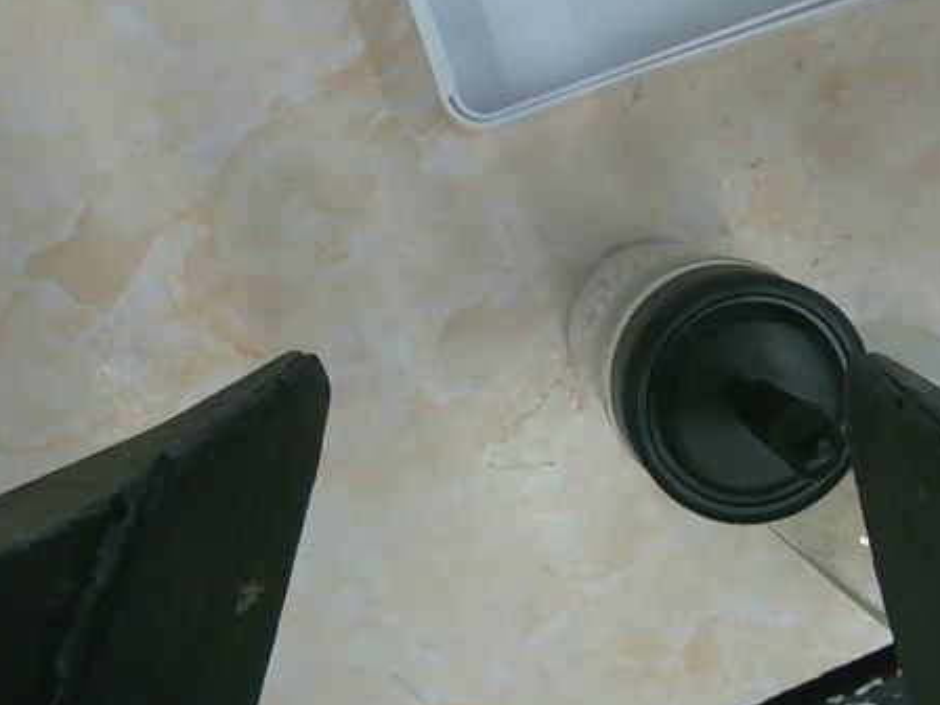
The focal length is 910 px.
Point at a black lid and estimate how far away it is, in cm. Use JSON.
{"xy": [735, 347], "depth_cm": 21.7}
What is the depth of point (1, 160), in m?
0.29
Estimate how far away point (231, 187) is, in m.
0.30
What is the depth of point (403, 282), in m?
0.31
